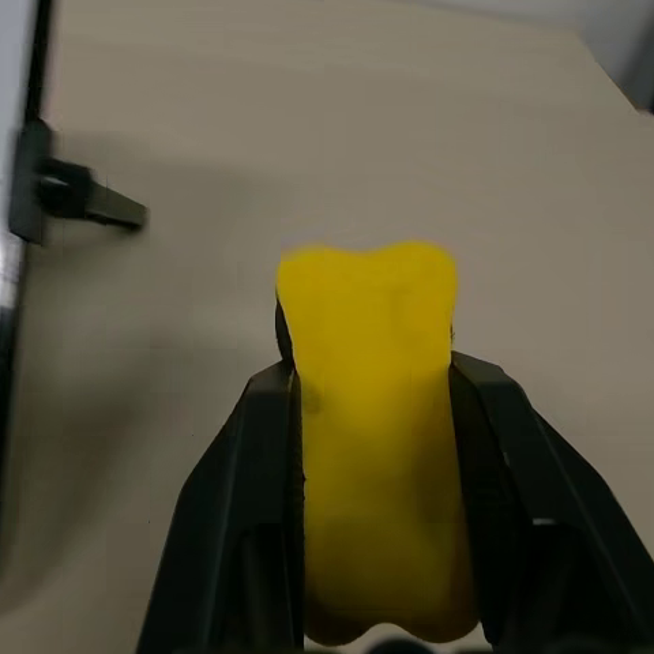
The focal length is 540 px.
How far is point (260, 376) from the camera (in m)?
0.089
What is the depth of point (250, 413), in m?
0.075
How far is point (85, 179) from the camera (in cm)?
16.4
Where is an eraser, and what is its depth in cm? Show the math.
Pixel: (372, 451)
Endpoints: (365, 251), (387, 622)
Size in the image = sqrt((387 - 365)^2 + (622 - 251)^2) = 372 px
Actual size ≈ 6.1 cm
Distance from the camera = focal length * actual size / size in the image = 540 * 6.1 / 372 = 8.9 cm
